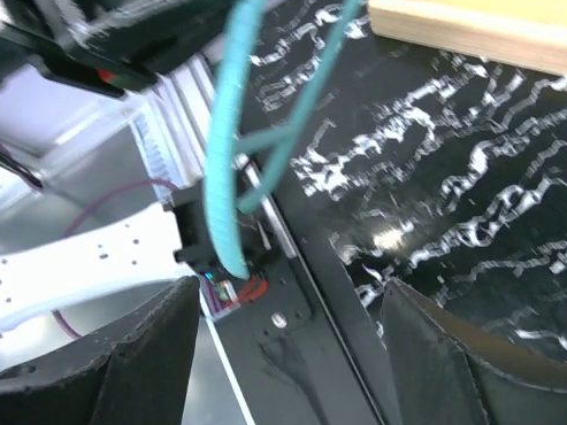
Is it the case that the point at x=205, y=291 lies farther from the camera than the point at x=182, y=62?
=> Yes.
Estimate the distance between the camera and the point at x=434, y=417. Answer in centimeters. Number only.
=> 9.4
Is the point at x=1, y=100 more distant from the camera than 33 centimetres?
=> Yes.
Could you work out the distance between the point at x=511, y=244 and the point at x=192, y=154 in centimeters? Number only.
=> 38.3
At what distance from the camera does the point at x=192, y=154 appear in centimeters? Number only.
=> 58.0
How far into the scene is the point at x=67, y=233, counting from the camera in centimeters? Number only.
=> 61.9
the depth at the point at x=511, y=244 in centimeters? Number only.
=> 43.2
